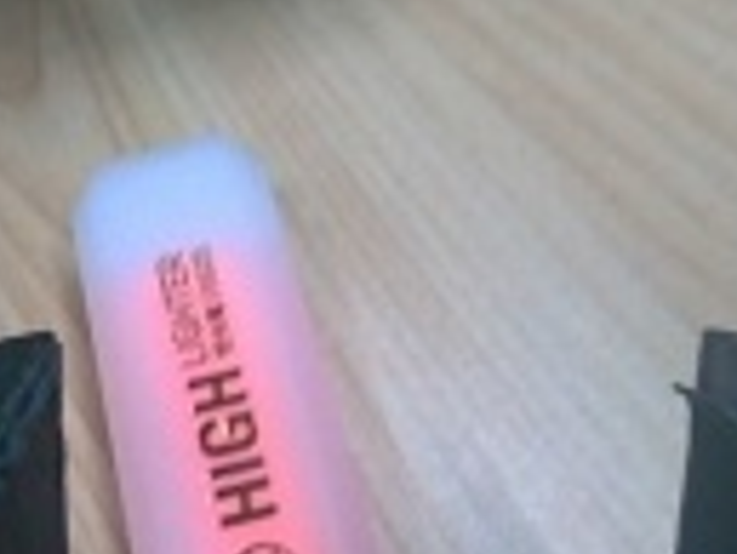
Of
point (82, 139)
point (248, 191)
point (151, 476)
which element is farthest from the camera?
point (82, 139)

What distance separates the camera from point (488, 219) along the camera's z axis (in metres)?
0.17

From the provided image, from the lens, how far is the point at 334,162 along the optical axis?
174mm

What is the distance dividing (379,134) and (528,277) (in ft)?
0.11

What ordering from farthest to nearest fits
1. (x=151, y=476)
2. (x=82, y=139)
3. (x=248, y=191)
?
(x=82, y=139) → (x=248, y=191) → (x=151, y=476)

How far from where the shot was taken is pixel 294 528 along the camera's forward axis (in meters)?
0.12

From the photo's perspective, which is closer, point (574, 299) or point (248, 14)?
point (574, 299)

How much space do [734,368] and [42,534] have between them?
0.05 metres

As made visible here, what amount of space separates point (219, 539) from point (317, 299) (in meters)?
0.04

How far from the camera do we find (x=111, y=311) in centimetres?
14.3

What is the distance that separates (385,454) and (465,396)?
1.2 centimetres

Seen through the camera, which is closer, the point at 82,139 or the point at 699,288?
the point at 699,288

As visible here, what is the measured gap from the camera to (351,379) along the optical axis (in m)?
0.15

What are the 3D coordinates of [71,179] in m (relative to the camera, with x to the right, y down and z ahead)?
(-0.043, -0.014, 0.176)

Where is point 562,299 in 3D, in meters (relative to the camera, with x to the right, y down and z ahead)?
(0.024, 0.003, 0.156)

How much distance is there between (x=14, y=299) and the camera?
163mm

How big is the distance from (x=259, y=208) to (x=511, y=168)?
1.50 inches

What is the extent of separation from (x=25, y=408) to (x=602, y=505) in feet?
0.24

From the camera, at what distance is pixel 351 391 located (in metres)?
0.15

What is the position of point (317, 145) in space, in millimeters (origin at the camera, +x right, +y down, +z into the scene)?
(-8, -18, 177)

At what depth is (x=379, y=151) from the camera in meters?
0.17

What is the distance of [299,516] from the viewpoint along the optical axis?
0.12 meters

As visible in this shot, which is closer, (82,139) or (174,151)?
(174,151)
